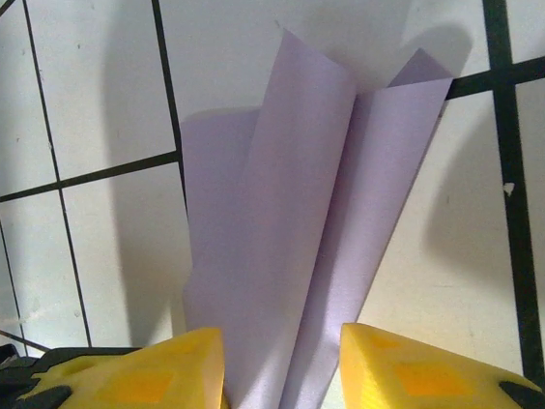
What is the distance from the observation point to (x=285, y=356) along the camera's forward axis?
115mm

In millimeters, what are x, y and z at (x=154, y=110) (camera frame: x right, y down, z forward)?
(-44, -35, 141)

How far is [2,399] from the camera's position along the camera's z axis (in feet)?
0.421

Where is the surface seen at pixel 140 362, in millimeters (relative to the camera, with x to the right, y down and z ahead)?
(-25, 30, 73)

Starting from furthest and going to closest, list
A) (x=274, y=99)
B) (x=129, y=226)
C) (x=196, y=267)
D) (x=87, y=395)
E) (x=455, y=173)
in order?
1. (x=129, y=226)
2. (x=196, y=267)
3. (x=274, y=99)
4. (x=455, y=173)
5. (x=87, y=395)

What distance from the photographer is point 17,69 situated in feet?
0.677

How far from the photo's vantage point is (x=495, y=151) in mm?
78

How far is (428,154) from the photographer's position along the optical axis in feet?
0.281

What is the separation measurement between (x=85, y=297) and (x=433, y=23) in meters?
0.197

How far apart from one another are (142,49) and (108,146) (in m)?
0.046

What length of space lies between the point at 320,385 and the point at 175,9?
0.129m

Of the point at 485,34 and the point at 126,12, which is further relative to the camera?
the point at 126,12

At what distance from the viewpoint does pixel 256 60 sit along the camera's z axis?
0.110 meters

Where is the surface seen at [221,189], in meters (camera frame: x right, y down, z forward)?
(-0.017, -0.005, 0.126)

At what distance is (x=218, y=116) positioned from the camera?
0.122 meters

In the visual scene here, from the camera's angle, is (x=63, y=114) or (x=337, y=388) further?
(x=63, y=114)

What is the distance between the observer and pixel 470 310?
0.085 metres

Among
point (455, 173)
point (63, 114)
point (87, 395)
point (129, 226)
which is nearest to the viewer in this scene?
point (87, 395)

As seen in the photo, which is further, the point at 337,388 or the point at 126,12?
the point at 126,12

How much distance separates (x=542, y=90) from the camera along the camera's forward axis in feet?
0.235

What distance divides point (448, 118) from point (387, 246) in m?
0.033

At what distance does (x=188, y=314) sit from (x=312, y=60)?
4.03 inches

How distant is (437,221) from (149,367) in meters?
0.068
